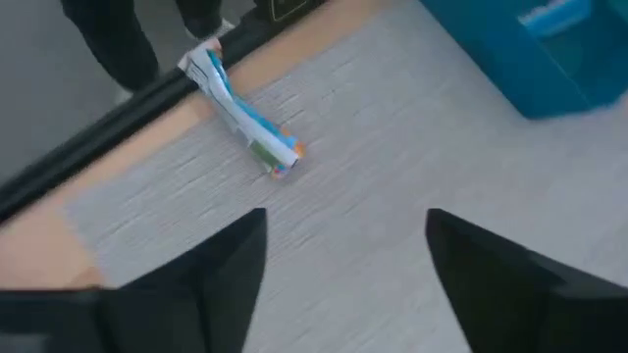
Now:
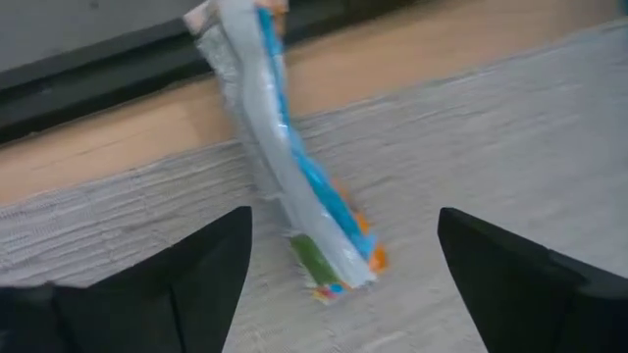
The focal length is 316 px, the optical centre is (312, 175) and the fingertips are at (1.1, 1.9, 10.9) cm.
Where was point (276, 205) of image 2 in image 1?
[238, 133]
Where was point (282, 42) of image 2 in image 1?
[221, 61]
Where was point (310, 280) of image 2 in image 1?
[268, 167]
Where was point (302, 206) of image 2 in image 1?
[249, 126]
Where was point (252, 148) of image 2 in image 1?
[221, 110]
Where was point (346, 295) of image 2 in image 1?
[289, 171]
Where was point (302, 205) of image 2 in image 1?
[249, 126]
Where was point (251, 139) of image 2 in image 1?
[219, 106]
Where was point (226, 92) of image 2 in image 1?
[204, 90]
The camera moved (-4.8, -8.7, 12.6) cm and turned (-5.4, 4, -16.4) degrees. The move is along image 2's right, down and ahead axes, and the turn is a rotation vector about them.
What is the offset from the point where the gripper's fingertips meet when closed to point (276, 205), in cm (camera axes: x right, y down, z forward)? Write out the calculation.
Match in image 1: (238, 133)
Lens distortion: small
Without the rotation = (238, 133) rotated by (5.4, -4, 16.4) degrees = (233, 78)
Parallax in y = 78 - 205 = -127 px
Pixels from centre = 78 - 175 = -97 px
Depth = (focal length * move down - pixels from centre * move ahead) / parallax = (316 * (-8.7) - (-97) * 12.6) / (-127) = (-2749.2 - (-1222.2)) / (-127) = -1527 / (-127) = 12.0 cm
Right of the camera = (x - centre x) * depth / focal length = (276 - 312) * 12.0 / 316 = -1.4 cm
Down from the camera = (y - centre y) * depth / focal length = (205 - 175) * 12.0 / 316 = 1.1 cm
Offset = (right, down, depth) - fingertips = (-1.4, 1.1, 12.0) - (1.1, 1.9, 10.9) = (-2.5, -0.8, 1.1) cm
Would closing now pinch that exact spot? maybe
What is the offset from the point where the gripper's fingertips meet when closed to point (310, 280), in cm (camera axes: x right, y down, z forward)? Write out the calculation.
Match in image 1: (268, 167)
Lens distortion: small
Without the rotation = (268, 167) rotated by (5.4, -4, 16.4) degrees = (254, 122)
Parallax in y = 122 - 280 = -158 px
Pixels from centre = 122 - 175 = -53 px
Depth = (focal length * move down - pixels from centre * move ahead) / parallax = (316 * (-8.7) - (-53) * 12.6) / (-158) = (-2749.2 - (-667.8)) / (-158) = -2081.4 / (-158) = 13.2 cm
Right of the camera = (x - centre x) * depth / focal length = (310 - 312) * 13.2 / 316 = -0.1 cm
Down from the camera = (y - centre y) * depth / focal length = (280 - 175) * 13.2 / 316 = 4.4 cm
Offset = (right, down, depth) - fingertips = (-0.1, 4.4, 13.2) - (1.1, 1.9, 10.9) = (-1.2, 2.5, 2.3) cm
Would closing now pinch that exact spot? no
